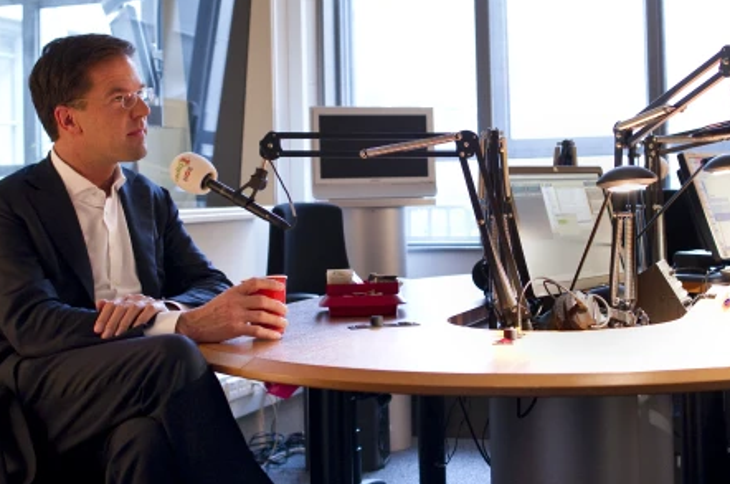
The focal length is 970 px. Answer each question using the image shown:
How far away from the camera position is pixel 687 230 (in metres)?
2.92

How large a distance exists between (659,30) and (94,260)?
299 centimetres

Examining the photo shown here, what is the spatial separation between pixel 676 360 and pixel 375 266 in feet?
8.53

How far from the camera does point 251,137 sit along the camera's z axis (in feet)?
14.8

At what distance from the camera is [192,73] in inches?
165

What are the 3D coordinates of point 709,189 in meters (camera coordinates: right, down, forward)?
(1.01, -0.15, 2.77)

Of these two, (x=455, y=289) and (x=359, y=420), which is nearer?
(x=455, y=289)

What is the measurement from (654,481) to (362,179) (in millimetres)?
1758

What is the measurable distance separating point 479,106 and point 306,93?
2.80 ft

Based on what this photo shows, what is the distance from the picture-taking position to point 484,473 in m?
3.82

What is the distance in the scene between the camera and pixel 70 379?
1780 mm

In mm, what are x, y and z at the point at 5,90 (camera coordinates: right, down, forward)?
(-1109, -476, 3123)

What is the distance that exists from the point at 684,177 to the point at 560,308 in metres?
1.04

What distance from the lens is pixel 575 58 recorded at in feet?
14.6

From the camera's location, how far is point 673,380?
1.35 meters

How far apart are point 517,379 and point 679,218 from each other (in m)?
1.72

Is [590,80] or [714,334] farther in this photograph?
[590,80]

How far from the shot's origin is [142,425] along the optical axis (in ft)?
5.63

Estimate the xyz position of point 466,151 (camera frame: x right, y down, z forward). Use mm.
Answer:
(201, -179, 1899)

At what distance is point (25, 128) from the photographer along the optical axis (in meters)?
3.20

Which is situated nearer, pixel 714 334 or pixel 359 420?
pixel 714 334

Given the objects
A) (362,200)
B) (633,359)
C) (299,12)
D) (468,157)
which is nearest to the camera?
(633,359)

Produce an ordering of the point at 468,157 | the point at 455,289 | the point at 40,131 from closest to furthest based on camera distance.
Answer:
the point at 468,157 → the point at 455,289 → the point at 40,131
